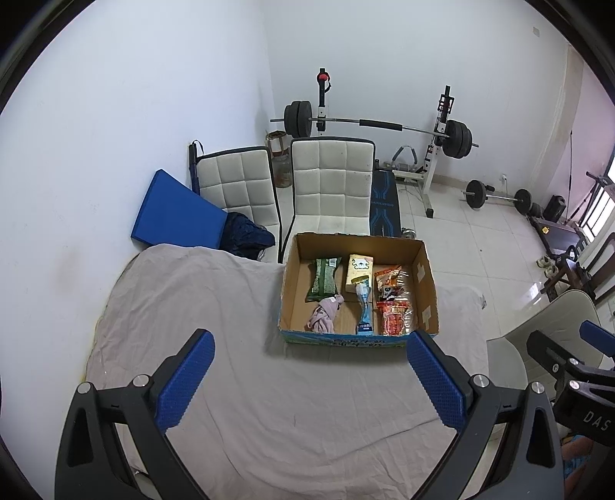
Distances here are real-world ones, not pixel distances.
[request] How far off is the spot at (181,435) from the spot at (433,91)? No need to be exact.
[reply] Just about 238 centimetres.
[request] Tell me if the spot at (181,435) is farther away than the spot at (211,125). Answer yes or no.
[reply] No.
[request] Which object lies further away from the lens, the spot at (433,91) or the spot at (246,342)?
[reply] The spot at (433,91) lies farther out.
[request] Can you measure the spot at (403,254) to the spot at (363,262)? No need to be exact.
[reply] Around 11 centimetres, point to point.
